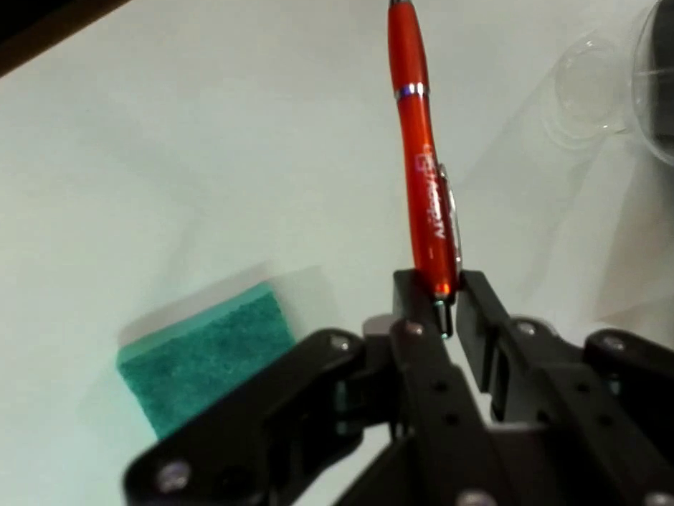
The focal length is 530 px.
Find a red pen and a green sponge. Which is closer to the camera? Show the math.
Red pen: pixel (432, 203), depth ≈ 16.2 cm
Green sponge: pixel (189, 361), depth ≈ 26.5 cm
Depths: 16.2 < 26.5
Closer to the camera: red pen
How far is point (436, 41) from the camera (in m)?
0.29
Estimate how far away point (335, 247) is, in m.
0.30
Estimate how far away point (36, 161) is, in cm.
24.0
